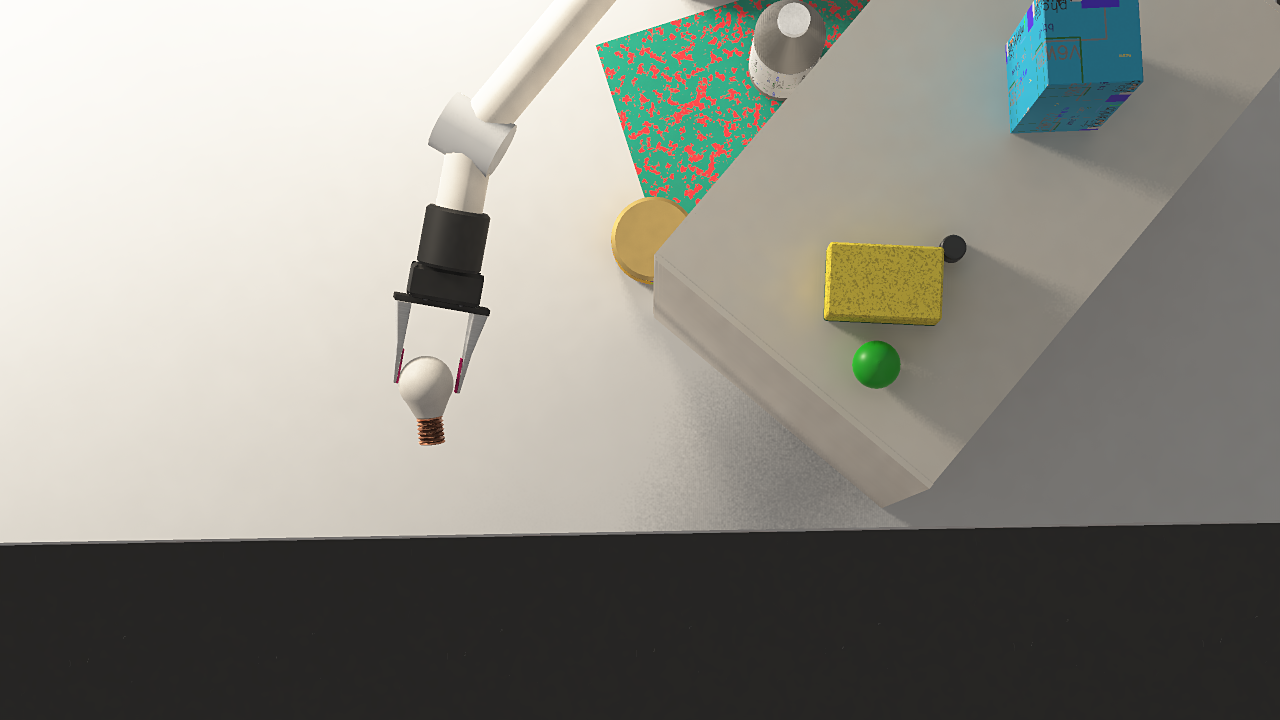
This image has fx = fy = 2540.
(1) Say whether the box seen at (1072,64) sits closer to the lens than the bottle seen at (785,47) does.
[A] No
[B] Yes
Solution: B
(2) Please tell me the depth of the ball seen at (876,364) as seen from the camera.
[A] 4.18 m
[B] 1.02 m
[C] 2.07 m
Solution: C
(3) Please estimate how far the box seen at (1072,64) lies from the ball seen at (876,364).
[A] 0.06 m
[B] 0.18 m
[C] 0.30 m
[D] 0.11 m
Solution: C
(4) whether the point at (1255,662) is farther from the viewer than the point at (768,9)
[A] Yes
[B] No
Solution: A
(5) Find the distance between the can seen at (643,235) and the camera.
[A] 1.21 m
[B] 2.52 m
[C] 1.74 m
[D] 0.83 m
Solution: B
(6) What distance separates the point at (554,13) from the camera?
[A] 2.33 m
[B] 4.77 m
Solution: A
